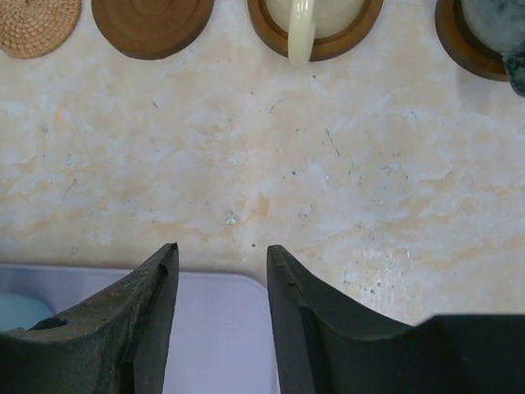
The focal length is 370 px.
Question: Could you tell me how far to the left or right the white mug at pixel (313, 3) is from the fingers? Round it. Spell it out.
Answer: Right five centimetres.

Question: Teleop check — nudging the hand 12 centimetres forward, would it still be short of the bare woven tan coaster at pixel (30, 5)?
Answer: Yes.

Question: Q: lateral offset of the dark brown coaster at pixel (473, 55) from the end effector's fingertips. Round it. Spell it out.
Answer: Right nineteen centimetres.

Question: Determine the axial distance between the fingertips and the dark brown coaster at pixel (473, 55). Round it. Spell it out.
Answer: Eighteen centimetres.

